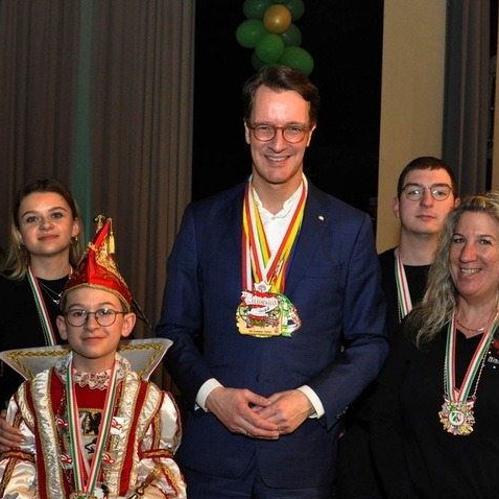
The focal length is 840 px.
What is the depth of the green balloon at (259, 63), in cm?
657.0
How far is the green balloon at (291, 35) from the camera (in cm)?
647.7
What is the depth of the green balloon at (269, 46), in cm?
634.8
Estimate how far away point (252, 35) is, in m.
6.441
